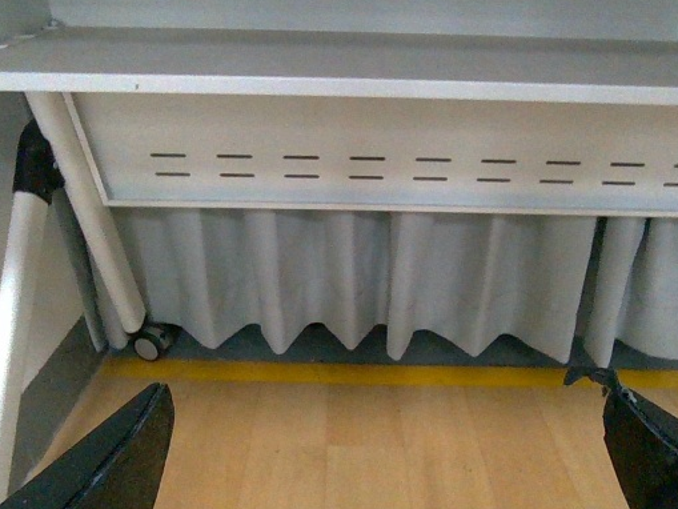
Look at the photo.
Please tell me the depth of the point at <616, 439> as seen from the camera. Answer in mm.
Around 94 mm.
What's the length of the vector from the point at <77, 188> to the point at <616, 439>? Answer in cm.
Around 74.8 cm.
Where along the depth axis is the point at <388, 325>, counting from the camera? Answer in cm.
Around 90.1 cm.
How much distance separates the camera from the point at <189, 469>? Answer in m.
Around 0.753 m.
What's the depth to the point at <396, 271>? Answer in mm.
Around 858 mm.
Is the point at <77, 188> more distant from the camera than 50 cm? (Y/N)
Y.
